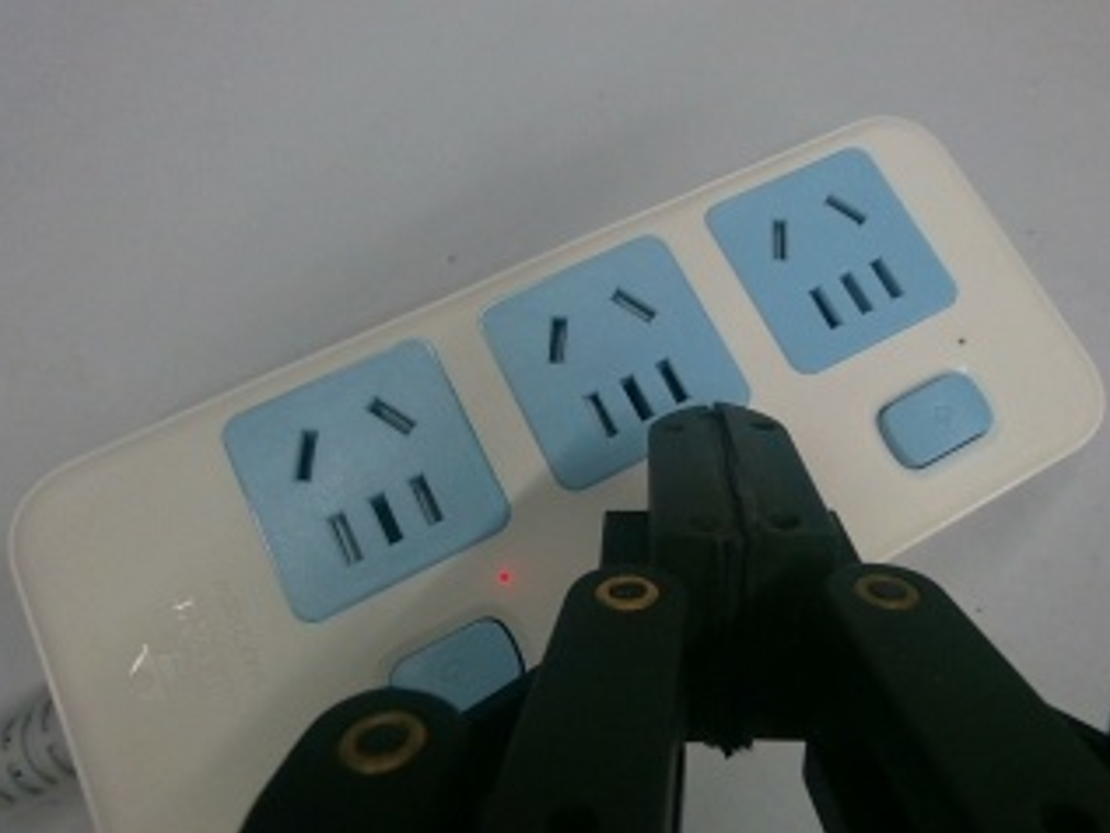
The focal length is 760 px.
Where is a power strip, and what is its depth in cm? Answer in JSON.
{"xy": [569, 421], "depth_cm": 11.9}
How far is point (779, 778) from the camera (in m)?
0.139
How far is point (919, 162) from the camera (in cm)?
13.9
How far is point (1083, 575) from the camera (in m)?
0.152
